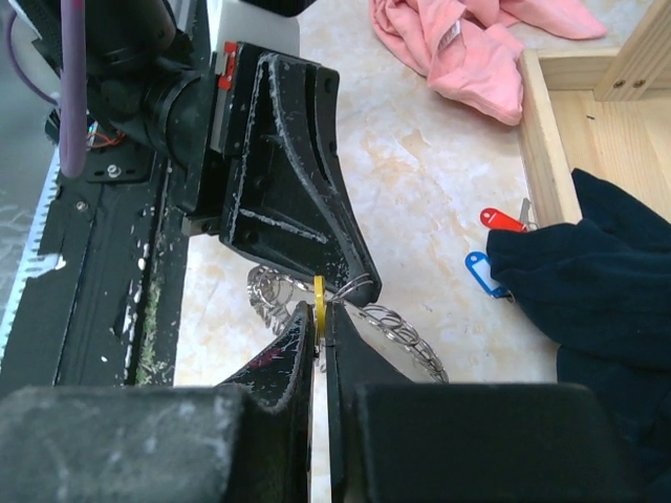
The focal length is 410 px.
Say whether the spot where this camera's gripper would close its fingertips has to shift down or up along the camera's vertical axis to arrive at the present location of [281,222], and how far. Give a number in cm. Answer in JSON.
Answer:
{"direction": "up", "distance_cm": 3.6}

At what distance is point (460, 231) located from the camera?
1.340 feet

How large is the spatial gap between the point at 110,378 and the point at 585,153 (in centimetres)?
52.1

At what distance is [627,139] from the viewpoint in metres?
0.44

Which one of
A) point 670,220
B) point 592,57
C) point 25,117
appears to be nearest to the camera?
point 670,220

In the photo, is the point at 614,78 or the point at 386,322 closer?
the point at 386,322

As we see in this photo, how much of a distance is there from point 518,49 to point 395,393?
0.54 meters

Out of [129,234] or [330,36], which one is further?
[330,36]

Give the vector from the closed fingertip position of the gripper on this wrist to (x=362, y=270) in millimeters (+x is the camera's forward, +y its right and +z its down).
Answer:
(48, 17, -13)

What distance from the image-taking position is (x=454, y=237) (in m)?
0.41

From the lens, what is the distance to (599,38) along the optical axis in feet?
1.69

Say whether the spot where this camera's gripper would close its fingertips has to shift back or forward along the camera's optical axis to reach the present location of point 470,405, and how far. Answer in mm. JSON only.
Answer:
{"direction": "back", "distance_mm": 116}

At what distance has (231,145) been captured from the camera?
0.626ft

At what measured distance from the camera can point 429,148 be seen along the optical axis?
45.4 centimetres

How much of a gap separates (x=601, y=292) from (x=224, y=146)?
0.26 metres

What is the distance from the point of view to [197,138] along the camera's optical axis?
19.7cm

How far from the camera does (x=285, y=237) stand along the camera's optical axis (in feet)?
0.70

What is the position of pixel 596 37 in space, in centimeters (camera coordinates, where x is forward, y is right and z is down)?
(51.1, 32.8, -27.4)

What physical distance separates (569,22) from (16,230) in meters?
0.69

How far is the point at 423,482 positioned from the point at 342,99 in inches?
19.82

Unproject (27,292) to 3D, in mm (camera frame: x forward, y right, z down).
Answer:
(393, -297, 37)

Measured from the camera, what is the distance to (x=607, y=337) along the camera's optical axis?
283 mm

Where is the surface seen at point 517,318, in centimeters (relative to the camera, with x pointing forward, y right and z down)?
(36.9, 16.4, 5.7)

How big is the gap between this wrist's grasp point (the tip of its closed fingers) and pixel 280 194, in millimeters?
83

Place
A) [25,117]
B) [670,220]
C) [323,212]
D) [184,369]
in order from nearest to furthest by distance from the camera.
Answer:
[323,212], [184,369], [670,220], [25,117]

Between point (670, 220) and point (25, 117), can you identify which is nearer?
point (670, 220)

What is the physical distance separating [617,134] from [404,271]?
0.29 metres
